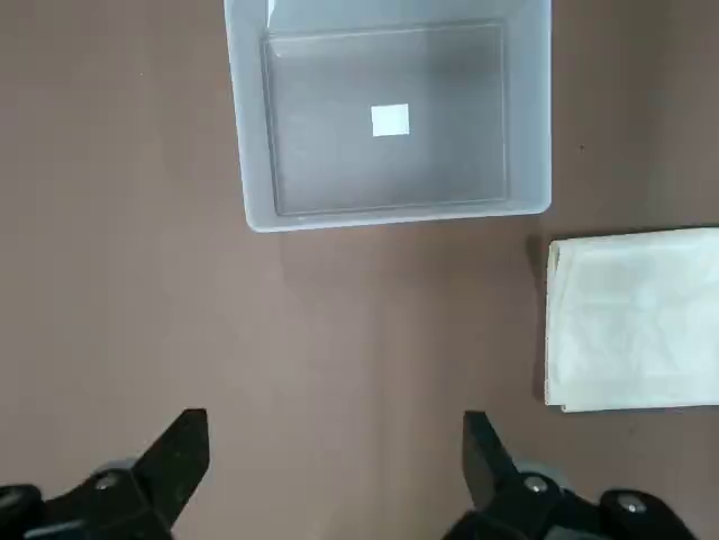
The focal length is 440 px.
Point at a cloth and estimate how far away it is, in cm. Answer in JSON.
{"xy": [633, 298], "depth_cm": 57.0}
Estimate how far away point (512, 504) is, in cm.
9.0
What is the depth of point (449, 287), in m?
0.575
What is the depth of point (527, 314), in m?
0.581
